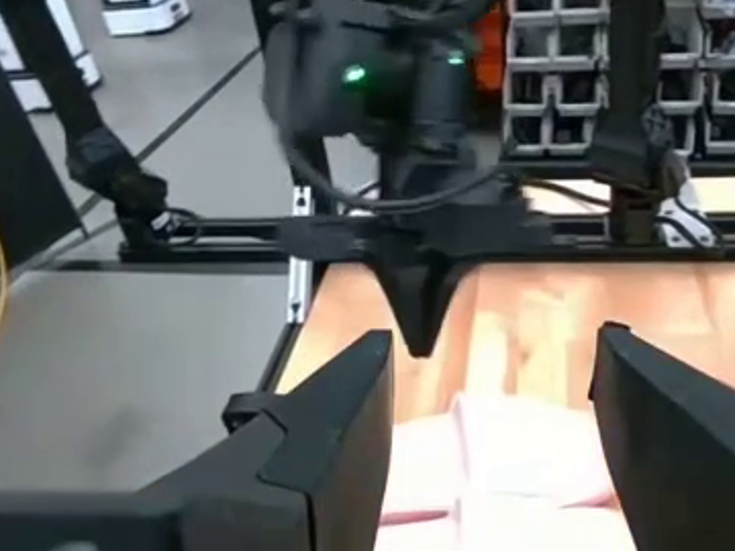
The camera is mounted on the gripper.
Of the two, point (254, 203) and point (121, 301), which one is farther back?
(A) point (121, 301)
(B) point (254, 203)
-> B
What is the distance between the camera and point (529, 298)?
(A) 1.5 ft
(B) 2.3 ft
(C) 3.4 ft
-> B
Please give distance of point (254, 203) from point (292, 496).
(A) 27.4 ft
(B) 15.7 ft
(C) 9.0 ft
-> C
